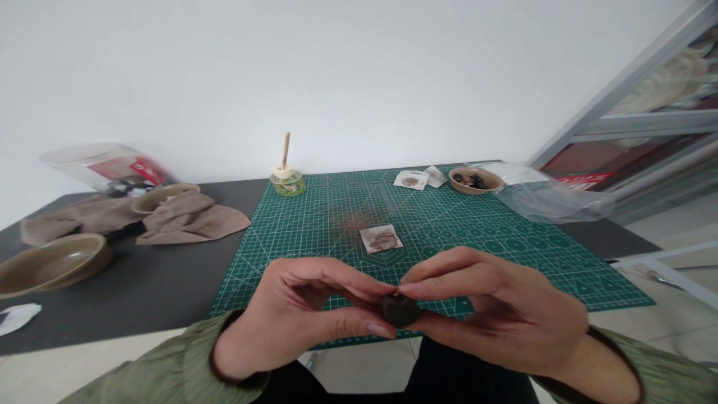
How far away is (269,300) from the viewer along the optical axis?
0.126m

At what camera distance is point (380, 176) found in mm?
478

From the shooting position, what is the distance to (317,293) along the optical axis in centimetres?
16.2

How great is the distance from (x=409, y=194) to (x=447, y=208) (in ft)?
0.297

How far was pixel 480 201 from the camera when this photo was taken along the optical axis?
39.5 centimetres

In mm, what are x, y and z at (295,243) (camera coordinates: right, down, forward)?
(-108, 97, 312)

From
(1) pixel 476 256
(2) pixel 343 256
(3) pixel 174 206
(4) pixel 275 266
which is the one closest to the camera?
(1) pixel 476 256

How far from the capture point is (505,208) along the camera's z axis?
1.235 feet

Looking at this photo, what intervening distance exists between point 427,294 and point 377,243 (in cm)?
20.9

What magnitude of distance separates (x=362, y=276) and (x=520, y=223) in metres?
0.392

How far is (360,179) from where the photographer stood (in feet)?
1.539

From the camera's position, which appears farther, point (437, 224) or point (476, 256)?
point (437, 224)

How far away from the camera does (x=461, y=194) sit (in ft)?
1.357

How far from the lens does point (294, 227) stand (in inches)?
13.44

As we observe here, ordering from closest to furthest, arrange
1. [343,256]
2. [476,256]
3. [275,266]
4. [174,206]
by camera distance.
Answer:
[476,256], [275,266], [343,256], [174,206]

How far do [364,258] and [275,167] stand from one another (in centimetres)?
30.6

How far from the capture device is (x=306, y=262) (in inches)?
5.24

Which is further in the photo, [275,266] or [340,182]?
[340,182]

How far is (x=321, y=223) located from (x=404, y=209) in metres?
0.179

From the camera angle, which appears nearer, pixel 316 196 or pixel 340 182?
pixel 316 196

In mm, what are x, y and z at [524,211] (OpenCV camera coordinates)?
(335, 22, 347)

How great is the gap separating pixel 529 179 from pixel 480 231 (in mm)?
222

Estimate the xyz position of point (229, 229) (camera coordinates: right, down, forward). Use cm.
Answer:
(-24.5, 6.9, 33.8)
